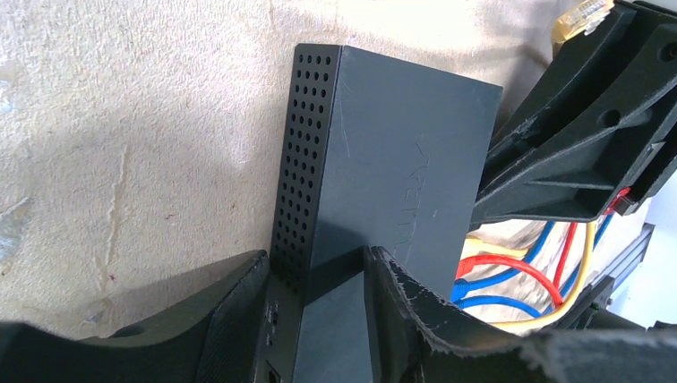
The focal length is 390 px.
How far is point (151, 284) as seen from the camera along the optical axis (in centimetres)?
12.5

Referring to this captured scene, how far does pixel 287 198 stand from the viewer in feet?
0.46

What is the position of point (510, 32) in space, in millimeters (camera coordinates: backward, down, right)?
(-216, -90, 98)

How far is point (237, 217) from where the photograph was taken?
0.454 feet

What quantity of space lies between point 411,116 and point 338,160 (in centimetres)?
3.7

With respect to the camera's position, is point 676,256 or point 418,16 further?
point 676,256

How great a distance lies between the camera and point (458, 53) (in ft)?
0.63

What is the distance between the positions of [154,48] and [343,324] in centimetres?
11.8

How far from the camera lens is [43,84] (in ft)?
0.30

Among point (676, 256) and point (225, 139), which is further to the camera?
point (676, 256)

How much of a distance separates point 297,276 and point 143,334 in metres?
0.07

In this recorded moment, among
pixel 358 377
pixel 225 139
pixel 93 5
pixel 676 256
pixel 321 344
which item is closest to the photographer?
pixel 93 5

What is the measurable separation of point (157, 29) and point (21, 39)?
0.03 meters

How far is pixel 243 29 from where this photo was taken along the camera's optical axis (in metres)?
0.12

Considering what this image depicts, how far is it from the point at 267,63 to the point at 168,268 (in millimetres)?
75

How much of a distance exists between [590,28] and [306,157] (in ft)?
0.53

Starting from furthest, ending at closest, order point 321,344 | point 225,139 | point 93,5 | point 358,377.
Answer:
point 358,377 → point 321,344 → point 225,139 → point 93,5

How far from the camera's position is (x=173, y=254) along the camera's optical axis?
127mm

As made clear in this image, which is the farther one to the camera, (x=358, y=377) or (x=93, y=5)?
(x=358, y=377)

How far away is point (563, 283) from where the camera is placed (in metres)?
0.43

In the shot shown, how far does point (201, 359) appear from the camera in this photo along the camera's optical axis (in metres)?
0.06

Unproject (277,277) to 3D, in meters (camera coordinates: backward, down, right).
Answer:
(-0.149, 0.033, -0.024)

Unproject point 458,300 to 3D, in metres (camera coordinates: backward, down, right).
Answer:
(-0.253, 0.072, 0.080)
